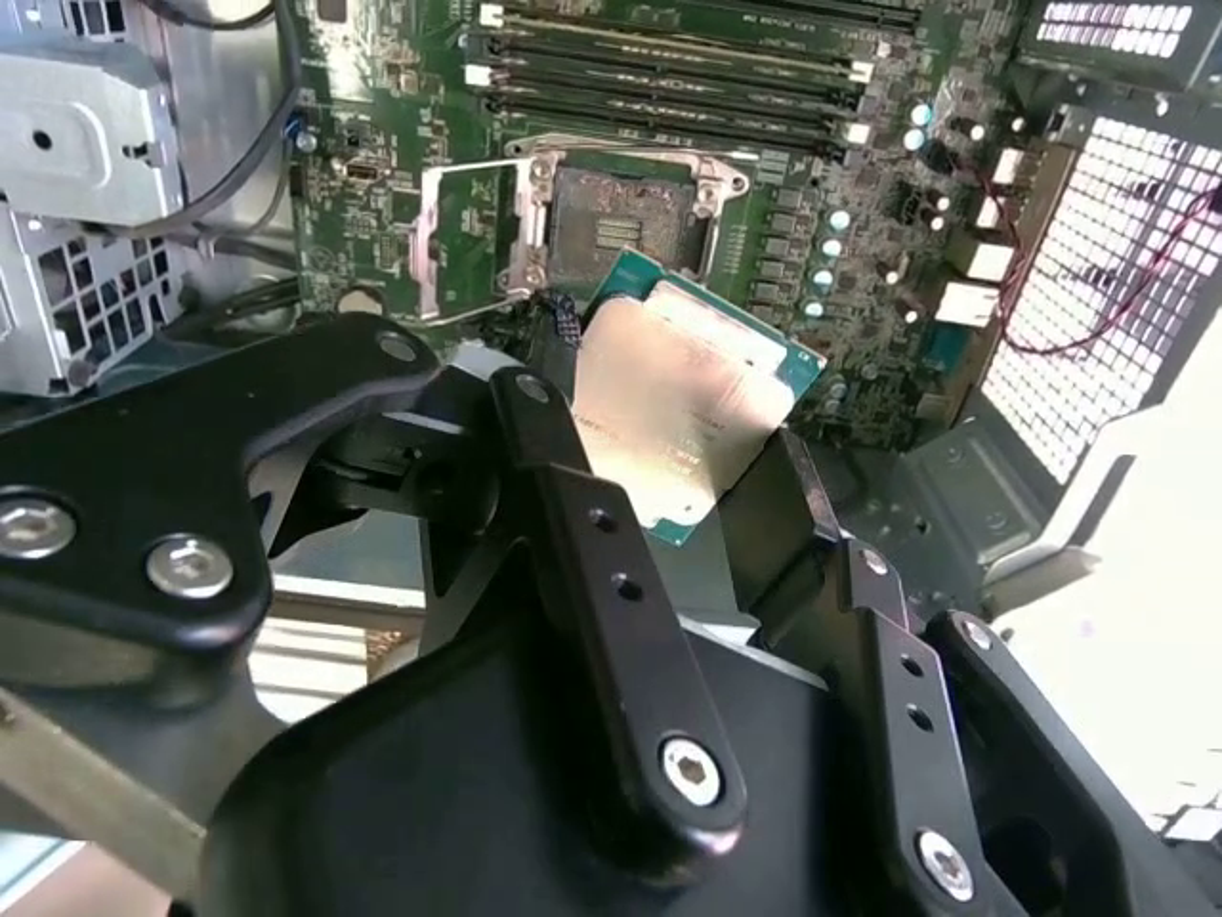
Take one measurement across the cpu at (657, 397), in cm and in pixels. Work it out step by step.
Real span ≈ 4.3 cm
Edge pixels: (577, 349), (754, 456)
Apparent span = sqrt((754 - 577)^2 + (456 - 349)^2) = 207 px
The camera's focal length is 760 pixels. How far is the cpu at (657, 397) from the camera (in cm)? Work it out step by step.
Depth = focal length * real span / apparent span = 760 * 4.3 / 207 = 15.8 cm
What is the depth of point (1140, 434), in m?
0.222
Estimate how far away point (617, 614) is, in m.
0.077
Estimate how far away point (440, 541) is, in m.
0.114
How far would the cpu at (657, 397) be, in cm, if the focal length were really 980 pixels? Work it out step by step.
Depth = focal length * real span / apparent span = 980 * 4.3 / 207 = 20.4 cm
